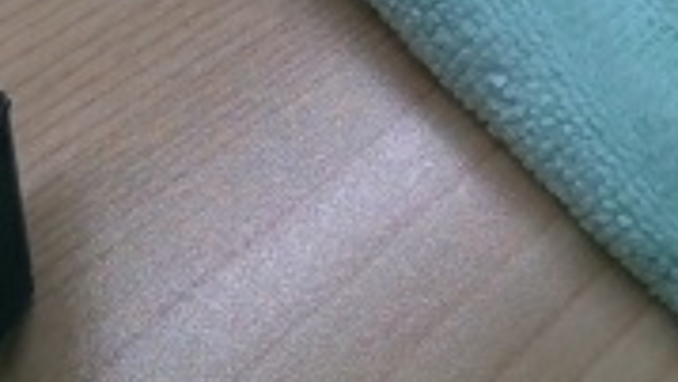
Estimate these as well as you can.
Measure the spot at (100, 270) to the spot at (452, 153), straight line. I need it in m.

Approximately 0.05 meters.

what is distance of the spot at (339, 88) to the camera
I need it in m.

It's about 0.11 meters away.

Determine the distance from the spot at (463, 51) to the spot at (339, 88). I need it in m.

approx 0.02 meters

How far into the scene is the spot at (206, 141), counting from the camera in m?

The camera is 0.10 meters from the spot at (206, 141).

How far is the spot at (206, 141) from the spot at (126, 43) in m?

~0.02 meters

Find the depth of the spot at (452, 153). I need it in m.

0.10 meters.

